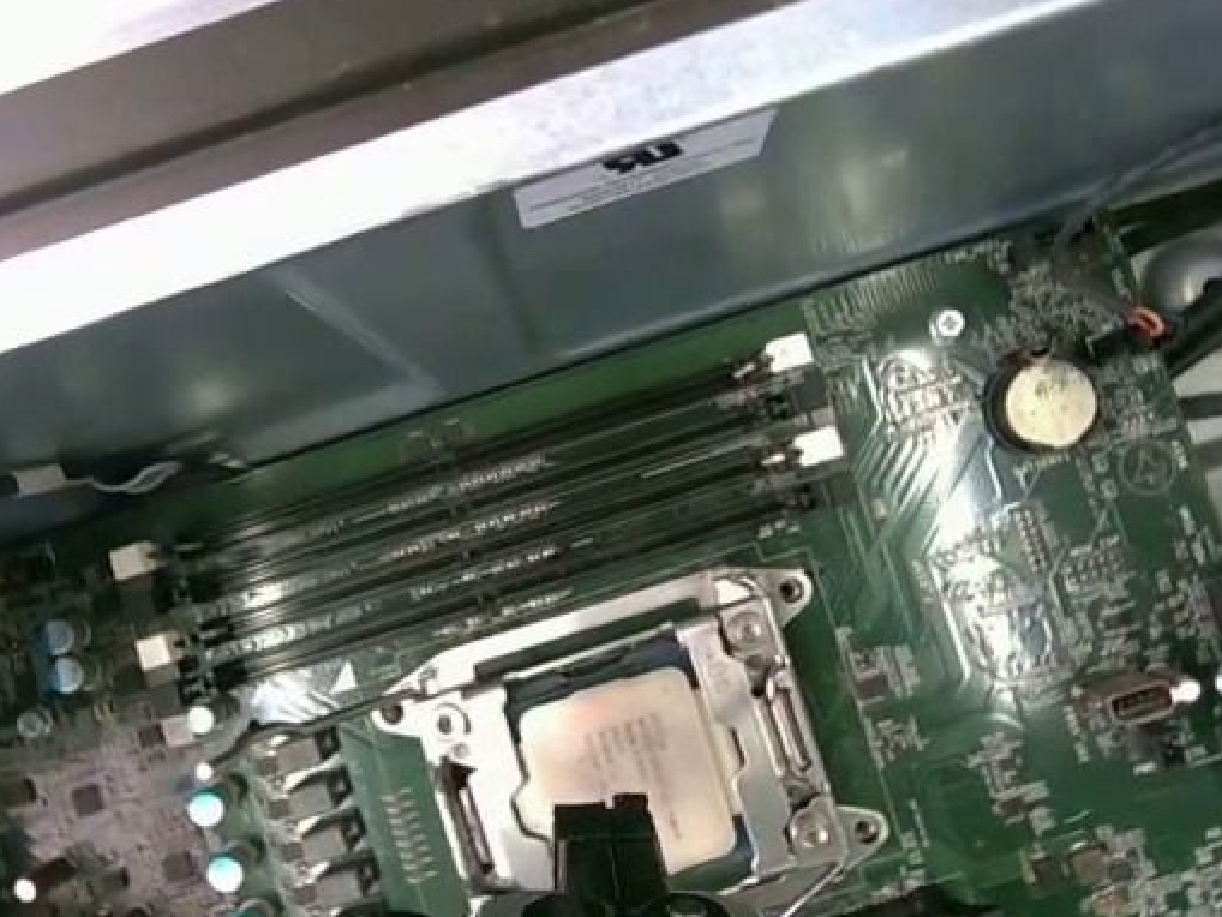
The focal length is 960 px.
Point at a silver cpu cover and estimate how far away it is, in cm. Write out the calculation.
Position in the image: (659, 690)
Edges: (449, 829), (807, 718)
Apparent span = √((807 - 449)² + (829 - 718)²) = 375 px
Real span ≈ 8.2 cm
Depth = focal length · real span / apparent span = 960 · 8.2 / 375 = 21.0 cm
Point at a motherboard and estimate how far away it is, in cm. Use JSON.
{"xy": [851, 572], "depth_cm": 21.4}
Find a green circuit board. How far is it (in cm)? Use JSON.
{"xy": [995, 577], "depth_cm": 21.2}
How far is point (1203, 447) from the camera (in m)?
0.23
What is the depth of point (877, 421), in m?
0.21
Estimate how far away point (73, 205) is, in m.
0.07
